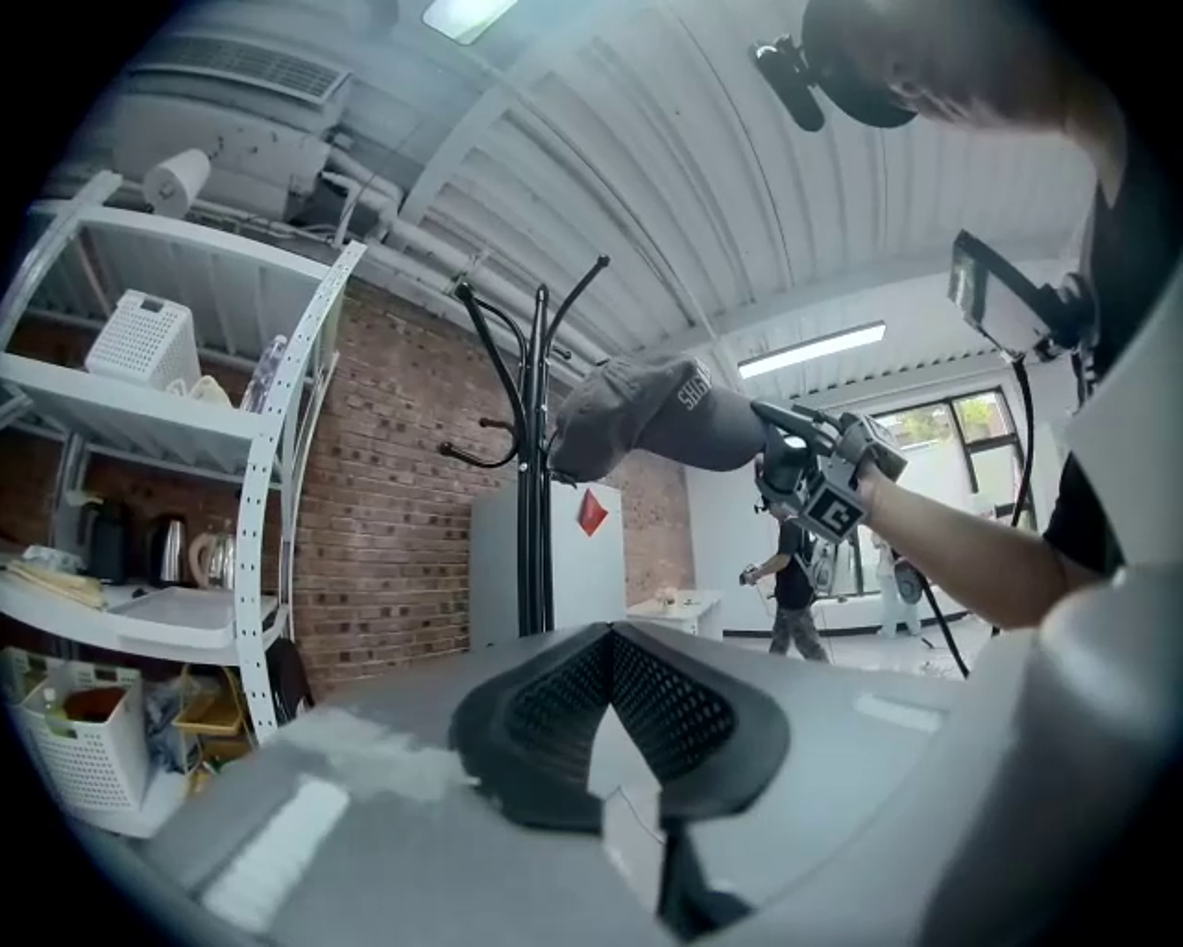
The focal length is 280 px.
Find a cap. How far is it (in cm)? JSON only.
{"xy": [662, 405], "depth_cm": 29.2}
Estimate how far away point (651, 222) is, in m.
1.200
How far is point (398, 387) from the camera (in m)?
1.141
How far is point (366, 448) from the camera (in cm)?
100.0
